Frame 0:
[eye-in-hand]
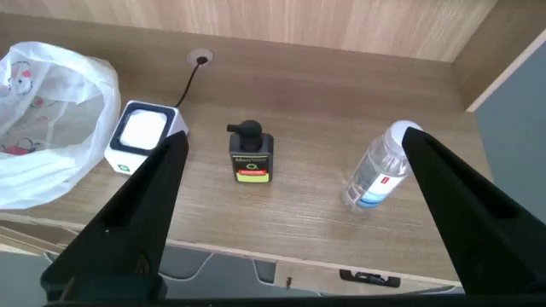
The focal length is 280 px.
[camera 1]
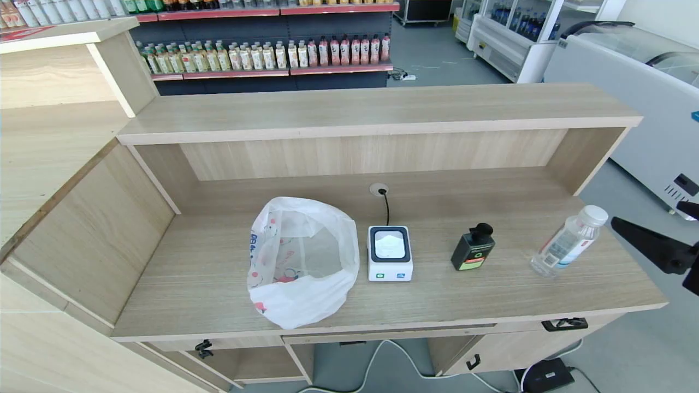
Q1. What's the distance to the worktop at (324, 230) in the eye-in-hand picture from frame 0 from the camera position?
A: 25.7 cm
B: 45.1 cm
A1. B

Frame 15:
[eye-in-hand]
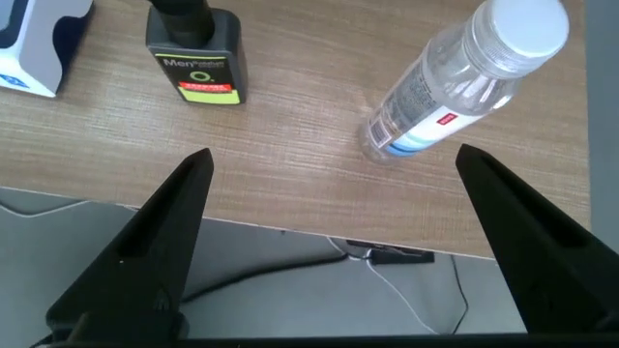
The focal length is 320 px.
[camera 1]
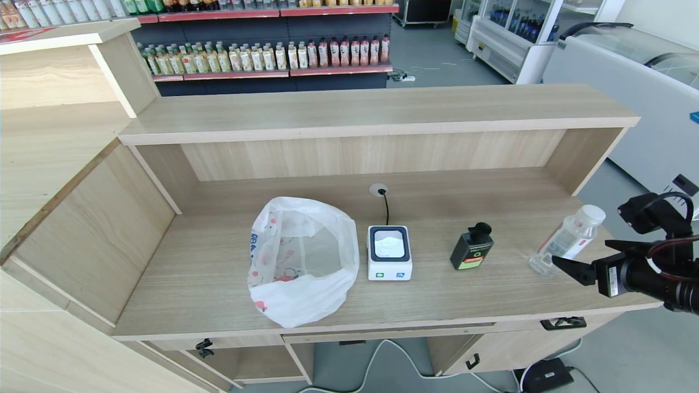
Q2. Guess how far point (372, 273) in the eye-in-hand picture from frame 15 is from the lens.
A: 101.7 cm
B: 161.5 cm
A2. A

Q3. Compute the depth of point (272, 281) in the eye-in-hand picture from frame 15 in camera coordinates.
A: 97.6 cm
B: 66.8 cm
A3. A

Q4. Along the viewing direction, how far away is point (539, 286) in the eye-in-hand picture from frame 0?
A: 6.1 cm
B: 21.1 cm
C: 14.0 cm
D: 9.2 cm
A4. A

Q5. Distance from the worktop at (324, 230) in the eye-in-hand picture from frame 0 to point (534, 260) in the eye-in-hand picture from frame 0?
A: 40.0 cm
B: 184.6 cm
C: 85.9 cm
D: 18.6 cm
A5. A

